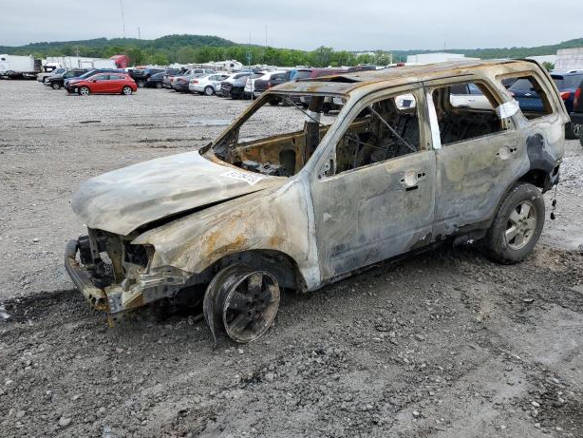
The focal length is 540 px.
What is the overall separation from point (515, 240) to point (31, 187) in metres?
7.06

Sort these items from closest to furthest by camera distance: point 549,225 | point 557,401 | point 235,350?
point 557,401, point 235,350, point 549,225

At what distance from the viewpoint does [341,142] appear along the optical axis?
17.6ft

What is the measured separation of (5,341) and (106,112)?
18762 mm

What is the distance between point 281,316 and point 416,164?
1.61 meters

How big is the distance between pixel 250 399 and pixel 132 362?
36.4 inches

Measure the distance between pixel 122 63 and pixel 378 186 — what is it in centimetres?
7432

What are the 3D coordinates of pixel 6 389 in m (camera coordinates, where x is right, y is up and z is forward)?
(-1.78, -1.06, 3.35)

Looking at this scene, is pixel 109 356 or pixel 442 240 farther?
pixel 442 240

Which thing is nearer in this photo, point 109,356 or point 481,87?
point 109,356

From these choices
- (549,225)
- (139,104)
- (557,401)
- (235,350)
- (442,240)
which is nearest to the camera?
(557,401)

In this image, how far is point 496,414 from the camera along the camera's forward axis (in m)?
3.11

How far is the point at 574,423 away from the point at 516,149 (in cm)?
257

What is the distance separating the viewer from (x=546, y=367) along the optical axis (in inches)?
141

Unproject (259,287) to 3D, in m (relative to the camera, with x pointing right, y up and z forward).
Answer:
(-0.23, -0.49, 3.82)

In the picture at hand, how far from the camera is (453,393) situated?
330 cm

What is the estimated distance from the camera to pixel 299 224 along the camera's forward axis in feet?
12.3

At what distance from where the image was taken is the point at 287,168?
17.0ft

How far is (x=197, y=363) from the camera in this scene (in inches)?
144

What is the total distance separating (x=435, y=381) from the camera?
3.43 metres

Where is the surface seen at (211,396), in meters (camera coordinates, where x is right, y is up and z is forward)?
(-0.49, -1.09, 3.30)

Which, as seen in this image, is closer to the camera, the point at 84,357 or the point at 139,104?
the point at 84,357

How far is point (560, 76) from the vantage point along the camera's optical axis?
1316 cm
